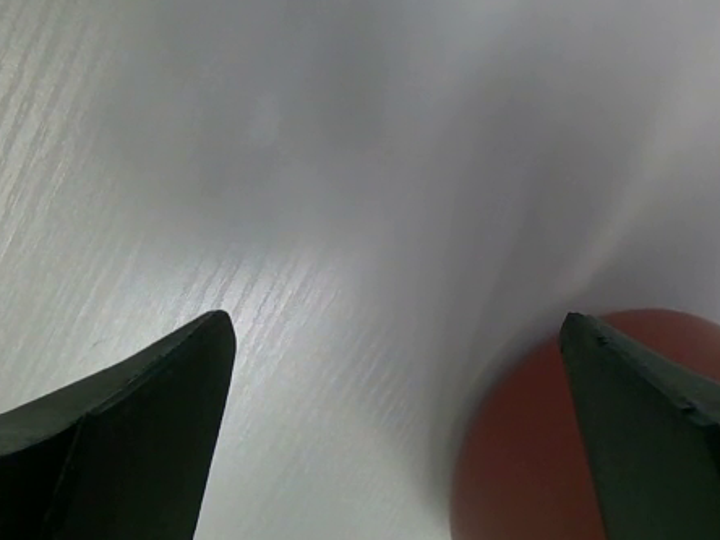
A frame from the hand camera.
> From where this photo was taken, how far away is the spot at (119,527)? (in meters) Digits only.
0.096
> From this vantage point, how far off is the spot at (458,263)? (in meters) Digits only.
0.216
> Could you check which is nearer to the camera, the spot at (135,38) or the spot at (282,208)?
spot at (135,38)
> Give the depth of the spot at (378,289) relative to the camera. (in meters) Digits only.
0.211
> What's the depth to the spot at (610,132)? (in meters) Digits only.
0.215
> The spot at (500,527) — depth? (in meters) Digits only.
0.200
